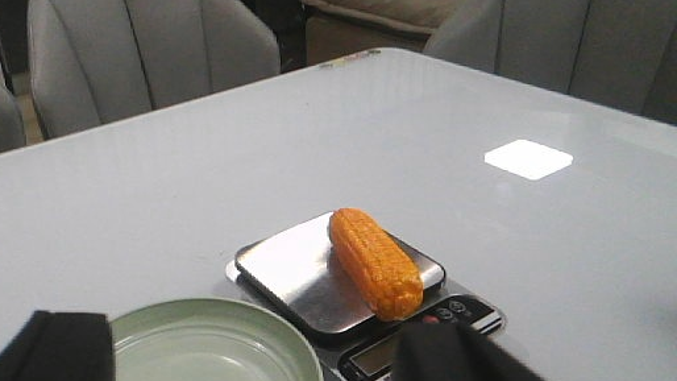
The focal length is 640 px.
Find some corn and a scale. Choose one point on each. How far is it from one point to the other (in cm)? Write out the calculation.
Corn: at (382, 272), depth ≈ 47.0 cm
Scale: at (289, 272), depth ≈ 53.6 cm
Difference across the image ≈ 6.5 cm
Depth difference = 53.6 - 47.0 = 6.6 cm
Total distance = √(difference across the image² + depth difference²) = √(6.5² + 6.6²) = 9.3 cm
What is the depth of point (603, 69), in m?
1.135
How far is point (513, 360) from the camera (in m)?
0.094
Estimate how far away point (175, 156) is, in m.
0.838
